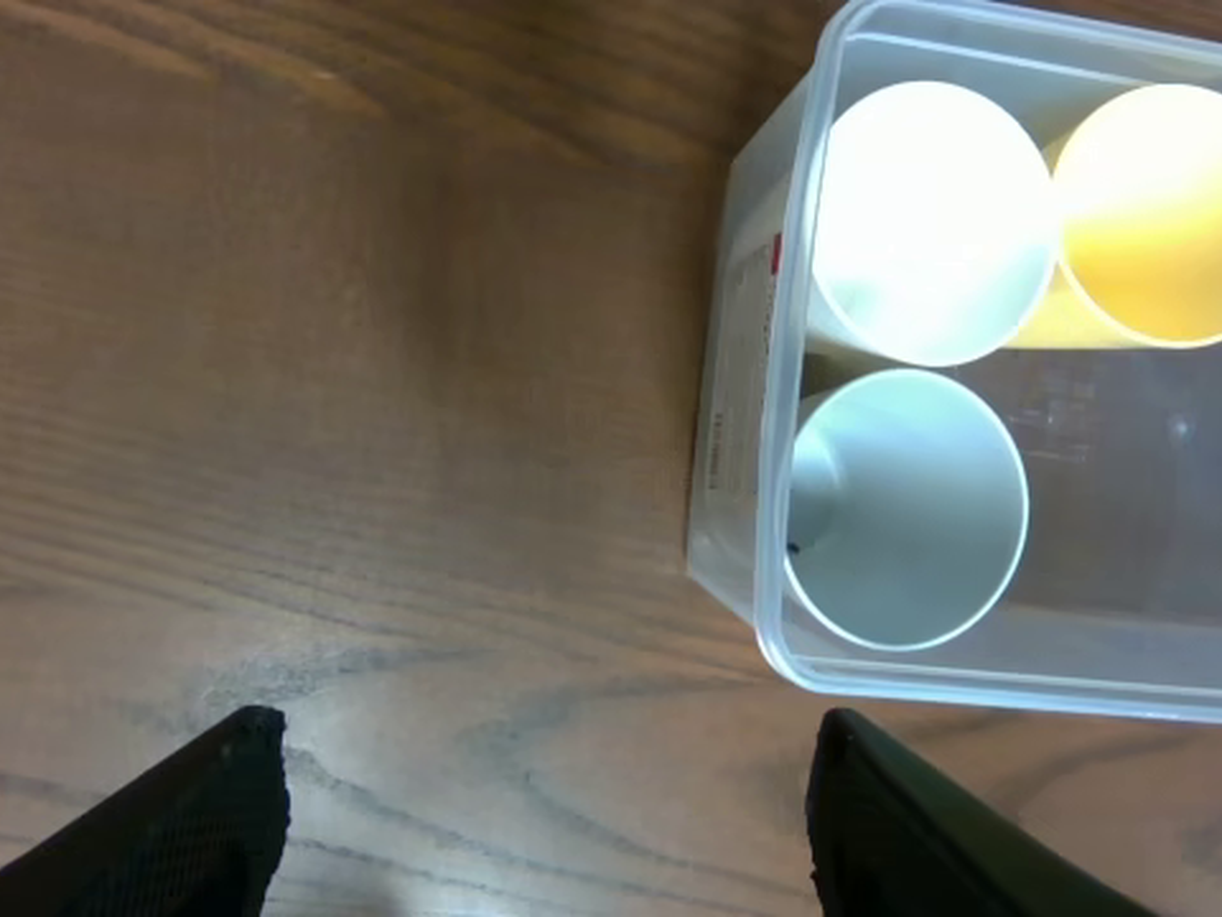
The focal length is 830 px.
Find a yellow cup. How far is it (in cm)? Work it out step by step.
Pixel: (1177, 187)
Edges: (1155, 85), (1155, 345)
Apparent size = 345 - 85 = 260 px
True size ≈ 7.3 cm
Depth = focal length * true size / apparent size = 830 * 7.3 / 260 = 23.3 cm
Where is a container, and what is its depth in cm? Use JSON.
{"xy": [1167, 620], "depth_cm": 33.8}
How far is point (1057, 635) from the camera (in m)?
0.33
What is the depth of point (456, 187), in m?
0.29
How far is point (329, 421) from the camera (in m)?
0.29
